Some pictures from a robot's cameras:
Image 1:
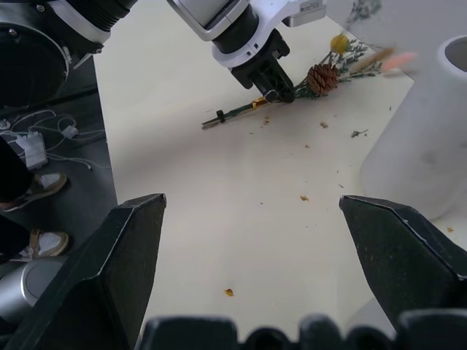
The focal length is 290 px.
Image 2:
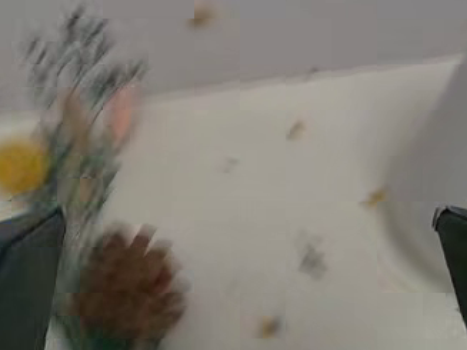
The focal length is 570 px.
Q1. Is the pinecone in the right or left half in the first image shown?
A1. Right

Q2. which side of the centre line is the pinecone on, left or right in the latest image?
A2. Left

